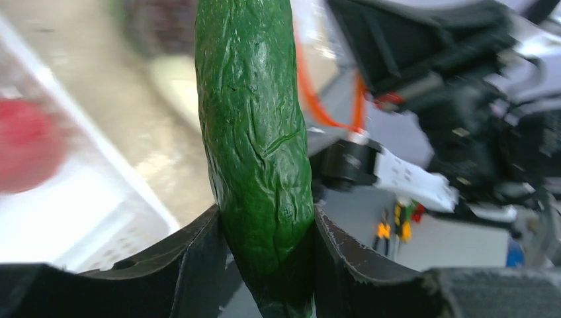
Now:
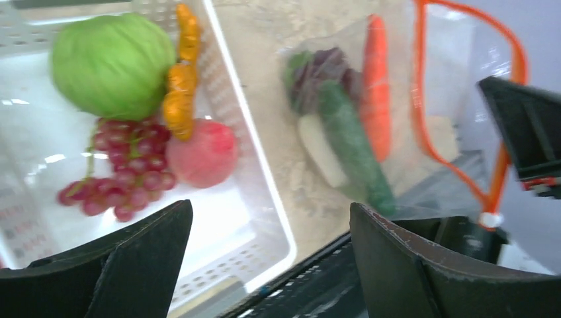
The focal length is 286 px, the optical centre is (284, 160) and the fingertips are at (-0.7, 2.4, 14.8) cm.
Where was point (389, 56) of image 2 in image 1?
out of view
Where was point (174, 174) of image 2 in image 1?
out of view
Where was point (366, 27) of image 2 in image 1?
out of view
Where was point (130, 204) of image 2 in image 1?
out of view
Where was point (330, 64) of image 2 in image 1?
out of view
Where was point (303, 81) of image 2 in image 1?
[138, 10]
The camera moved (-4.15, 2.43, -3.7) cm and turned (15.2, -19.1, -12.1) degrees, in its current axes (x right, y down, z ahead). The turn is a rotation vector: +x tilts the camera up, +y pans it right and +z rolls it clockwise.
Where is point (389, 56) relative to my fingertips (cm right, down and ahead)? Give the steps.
Same point in image 1: out of view, so can't triangulate
Estimated depth ≈ 32.2 cm
Right of the camera = (x - centre x) × depth / focal length = (389 - 284) × 32.2 / 286 = 11.8 cm
Down from the camera = (y - centre y) × depth / focal length = (56 - 160) × 32.2 / 286 = -11.7 cm
Offset = (right, down, depth) - fingertips = (11.8, -11.7, 32.2) - (-0.7, 2.4, 14.8) = (12.5, -14.1, 17.4) cm
Between the fingers? no
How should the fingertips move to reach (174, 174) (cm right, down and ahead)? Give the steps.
Same point in image 1: out of view, so can't triangulate
Estimated depth ≈ 29.0 cm
Right of the camera = (x - centre x) × depth / focal length = (174 - 284) × 29.0 / 286 = -11.2 cm
Down from the camera = (y - centre y) × depth / focal length = (174 - 160) × 29.0 / 286 = 1.4 cm
Offset = (right, down, depth) - fingertips = (-11.2, 1.4, 29.0) - (-0.7, 2.4, 14.8) = (-10.5, -1.0, 14.2) cm
Between the fingers? no
